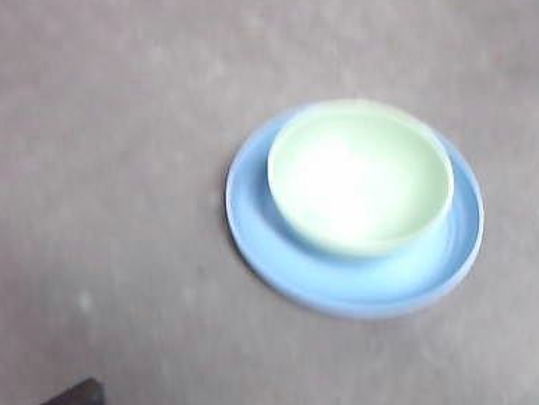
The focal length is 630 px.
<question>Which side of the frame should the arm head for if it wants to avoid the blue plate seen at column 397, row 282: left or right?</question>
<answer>Left</answer>
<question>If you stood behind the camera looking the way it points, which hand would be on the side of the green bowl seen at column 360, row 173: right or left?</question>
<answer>Right</answer>
